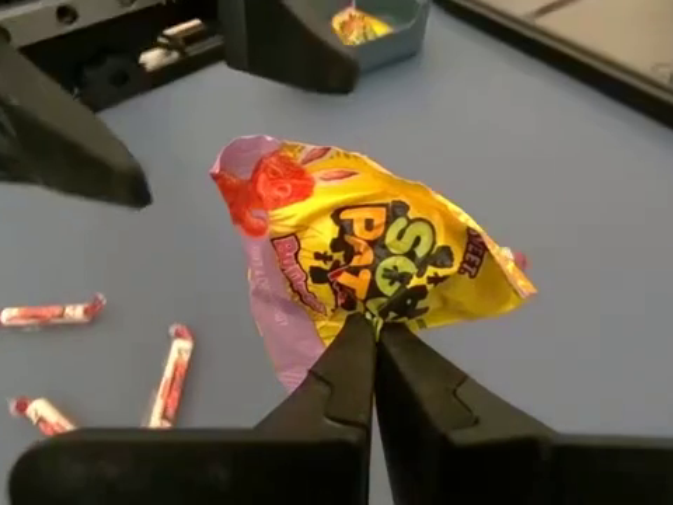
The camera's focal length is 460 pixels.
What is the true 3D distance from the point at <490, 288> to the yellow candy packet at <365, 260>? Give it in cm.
3.0 cm
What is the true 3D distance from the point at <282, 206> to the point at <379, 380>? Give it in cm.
4.9 cm
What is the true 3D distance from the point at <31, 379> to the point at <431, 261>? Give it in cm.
28.3 cm
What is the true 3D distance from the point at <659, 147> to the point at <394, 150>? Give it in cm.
19.1 cm
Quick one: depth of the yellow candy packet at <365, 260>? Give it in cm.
11.0 cm
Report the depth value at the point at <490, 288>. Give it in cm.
10.8 cm
